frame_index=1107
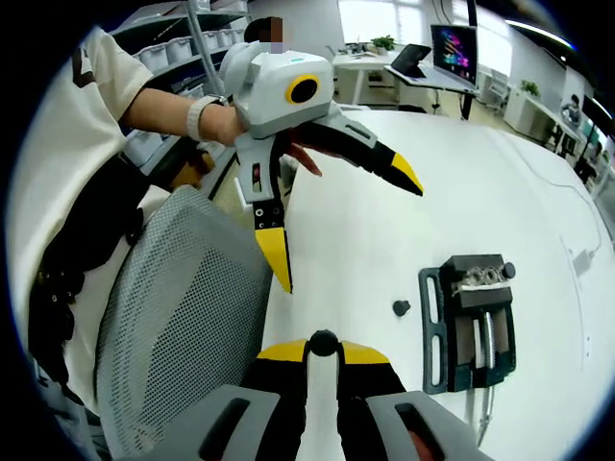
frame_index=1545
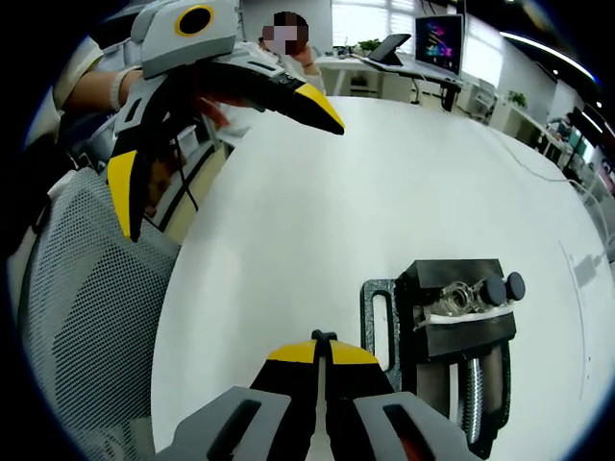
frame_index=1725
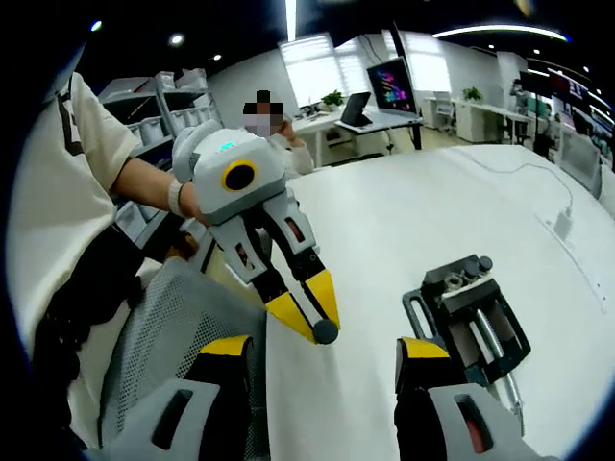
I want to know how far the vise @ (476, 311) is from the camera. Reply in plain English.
The camera is 6.2 inches from the vise @ (476, 311).
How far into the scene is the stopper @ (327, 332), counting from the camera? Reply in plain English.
Around 5.2 inches.
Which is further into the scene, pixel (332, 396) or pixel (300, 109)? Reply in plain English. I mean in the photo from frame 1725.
I think pixel (300, 109).
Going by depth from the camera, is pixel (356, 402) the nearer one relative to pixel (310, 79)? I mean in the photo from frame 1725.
Yes
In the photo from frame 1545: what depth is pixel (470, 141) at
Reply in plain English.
Its depth is about 12.0 inches.
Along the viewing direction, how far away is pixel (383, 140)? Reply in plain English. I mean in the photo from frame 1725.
That's 97.7 inches.
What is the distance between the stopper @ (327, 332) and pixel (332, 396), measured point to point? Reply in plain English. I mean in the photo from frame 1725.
Just about 4.2 inches.
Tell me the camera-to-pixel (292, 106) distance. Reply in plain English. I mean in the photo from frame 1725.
Somewhere near 132.7 inches.
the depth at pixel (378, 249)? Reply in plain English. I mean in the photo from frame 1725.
Maybe 12.4 inches.
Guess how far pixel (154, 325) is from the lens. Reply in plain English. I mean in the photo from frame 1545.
Maybe 6.0 inches.
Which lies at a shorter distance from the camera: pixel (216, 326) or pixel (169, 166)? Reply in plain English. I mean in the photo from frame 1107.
It's pixel (216, 326).
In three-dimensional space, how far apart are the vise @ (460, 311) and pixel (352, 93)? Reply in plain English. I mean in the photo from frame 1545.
Straight line: 142.3 inches.
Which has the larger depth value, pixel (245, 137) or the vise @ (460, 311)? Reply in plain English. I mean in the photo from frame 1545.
Pixel (245, 137) is deeper.
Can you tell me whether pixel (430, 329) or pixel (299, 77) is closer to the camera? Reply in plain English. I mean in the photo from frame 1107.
Pixel (299, 77) sits closer.
